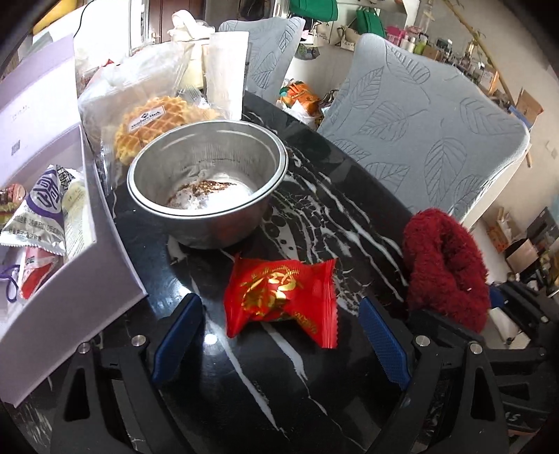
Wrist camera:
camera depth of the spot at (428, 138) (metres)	0.311
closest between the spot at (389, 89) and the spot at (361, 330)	spot at (361, 330)
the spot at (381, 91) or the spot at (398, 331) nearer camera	spot at (398, 331)
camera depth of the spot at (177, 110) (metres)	0.163
